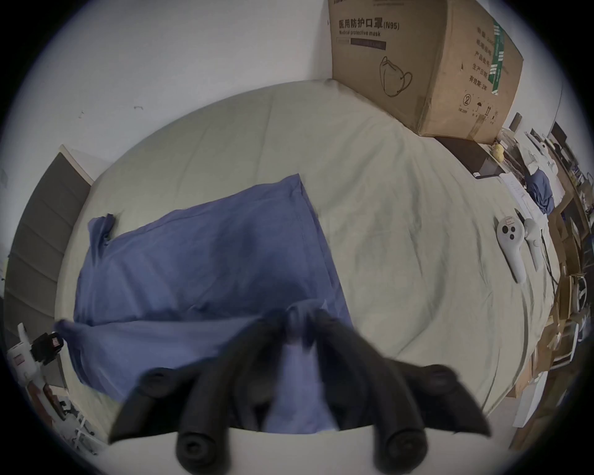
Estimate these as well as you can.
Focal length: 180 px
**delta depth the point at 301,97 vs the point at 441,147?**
6.2 inches

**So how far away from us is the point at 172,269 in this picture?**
8.2 inches

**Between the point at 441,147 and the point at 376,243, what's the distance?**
14.0 inches

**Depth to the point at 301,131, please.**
13.1 inches

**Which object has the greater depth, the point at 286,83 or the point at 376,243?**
the point at 286,83

